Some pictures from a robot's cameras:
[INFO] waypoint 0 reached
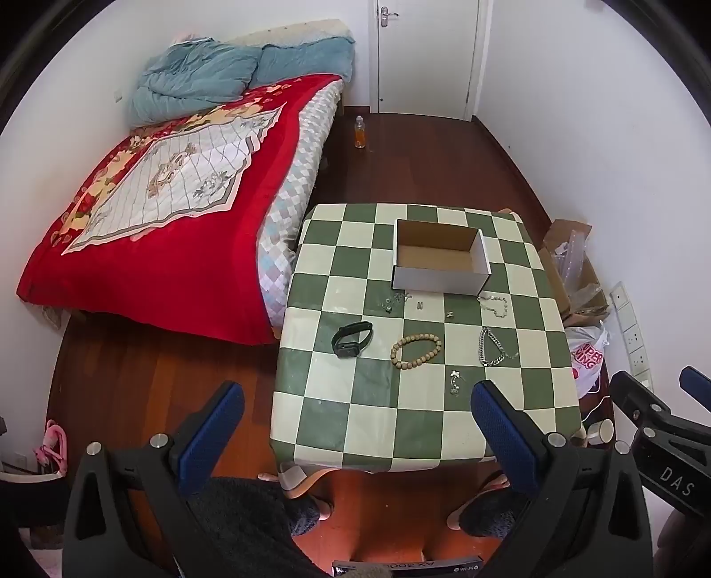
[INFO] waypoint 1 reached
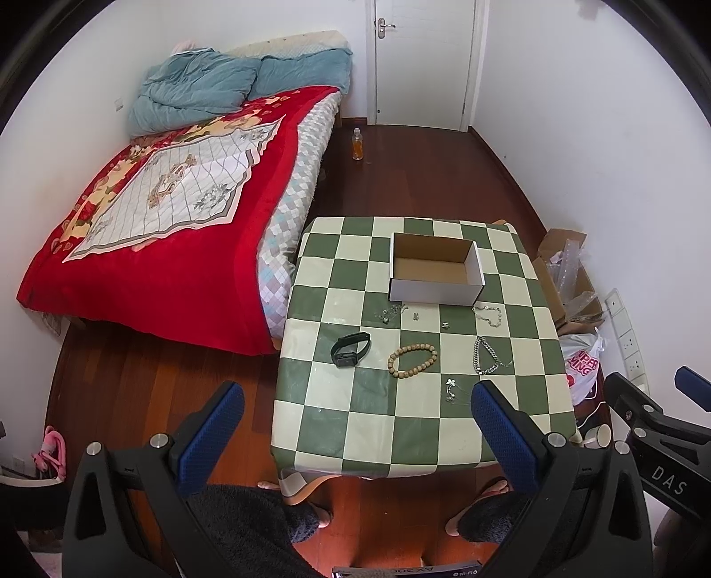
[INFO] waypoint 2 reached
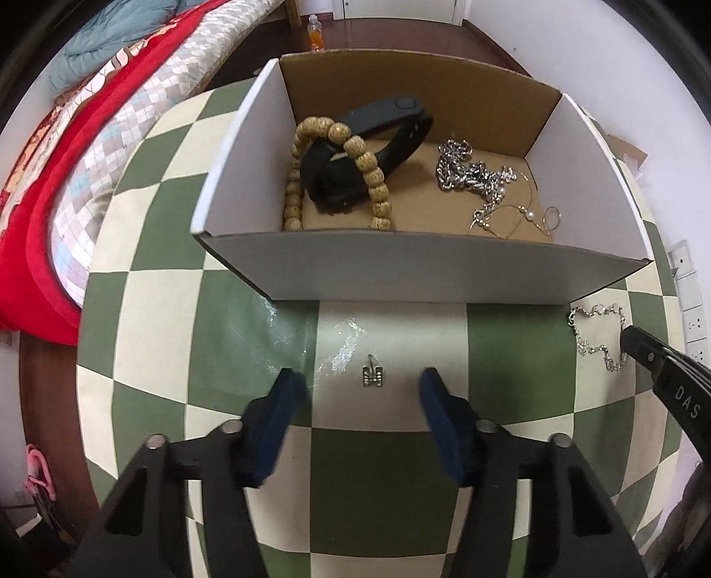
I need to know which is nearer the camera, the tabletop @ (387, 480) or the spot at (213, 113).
The tabletop @ (387, 480), by the look of it.
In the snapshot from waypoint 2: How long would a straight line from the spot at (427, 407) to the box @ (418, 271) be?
approx 5.5 cm
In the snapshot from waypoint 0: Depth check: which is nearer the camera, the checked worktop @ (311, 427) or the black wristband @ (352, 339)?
The checked worktop is in front.
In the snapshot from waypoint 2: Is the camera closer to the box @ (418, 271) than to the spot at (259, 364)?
yes
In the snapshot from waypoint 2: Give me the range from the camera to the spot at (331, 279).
Approximately 10.5 cm.
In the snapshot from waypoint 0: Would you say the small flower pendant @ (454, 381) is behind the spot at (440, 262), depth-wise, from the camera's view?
no
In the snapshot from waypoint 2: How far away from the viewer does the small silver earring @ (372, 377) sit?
12.6 cm from the camera.
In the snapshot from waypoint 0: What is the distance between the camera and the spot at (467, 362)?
About 43.9 cm from the camera.
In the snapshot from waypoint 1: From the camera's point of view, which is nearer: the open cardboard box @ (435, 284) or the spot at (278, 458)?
Looks like the spot at (278, 458).
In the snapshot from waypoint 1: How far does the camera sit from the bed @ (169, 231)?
Close to 60.1 cm.
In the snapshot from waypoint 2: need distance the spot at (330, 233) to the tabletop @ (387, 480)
Somewhere around 11.6 cm.
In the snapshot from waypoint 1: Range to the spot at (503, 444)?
Close to 7.7 cm.
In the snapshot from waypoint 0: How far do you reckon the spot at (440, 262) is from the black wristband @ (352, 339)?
The distance is about 24.5 cm.
